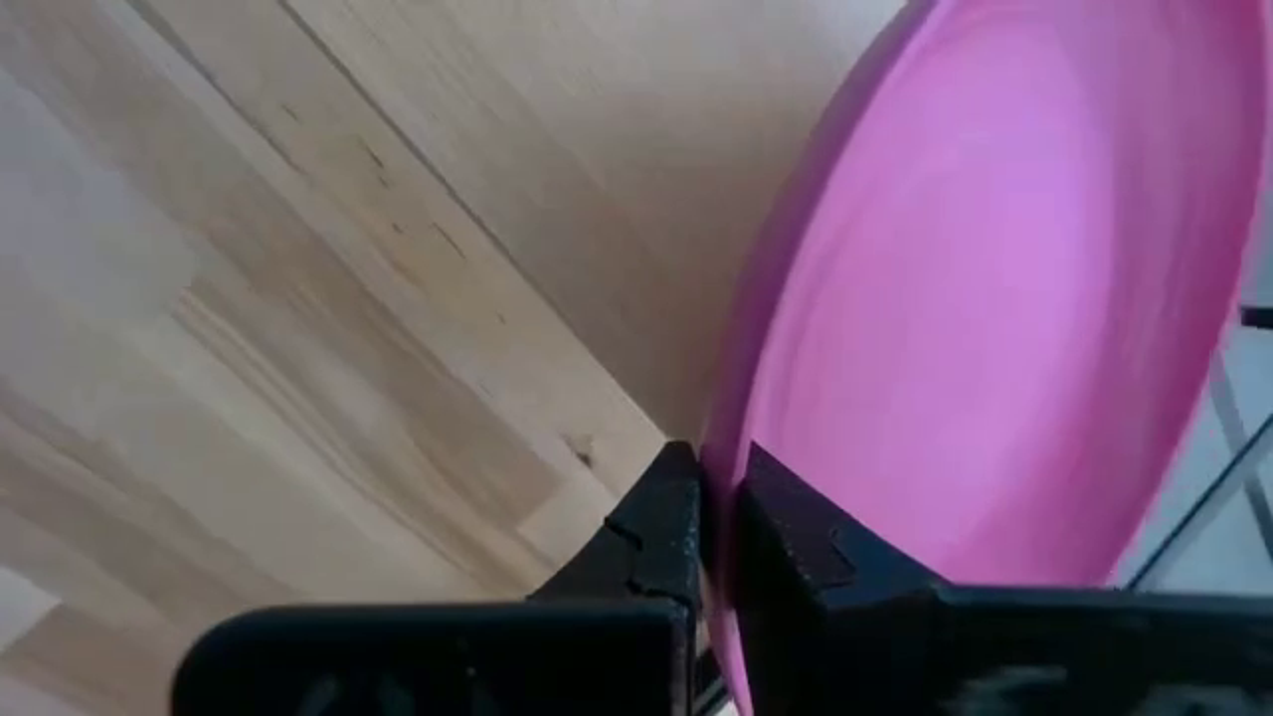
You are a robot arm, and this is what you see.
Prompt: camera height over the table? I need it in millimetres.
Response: roughly 290 millimetres

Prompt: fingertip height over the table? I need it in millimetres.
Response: roughly 200 millimetres

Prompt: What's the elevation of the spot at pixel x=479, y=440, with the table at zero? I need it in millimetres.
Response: roughly 0 millimetres

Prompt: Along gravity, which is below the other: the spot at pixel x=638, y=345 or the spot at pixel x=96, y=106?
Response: the spot at pixel x=96, y=106

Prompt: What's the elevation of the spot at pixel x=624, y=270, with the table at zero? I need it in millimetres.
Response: roughly 148 millimetres

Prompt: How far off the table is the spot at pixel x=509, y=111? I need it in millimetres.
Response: roughly 147 millimetres

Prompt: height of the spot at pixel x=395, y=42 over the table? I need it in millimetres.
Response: roughly 147 millimetres

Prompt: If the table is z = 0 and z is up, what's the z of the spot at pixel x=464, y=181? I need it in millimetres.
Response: roughly 147 millimetres

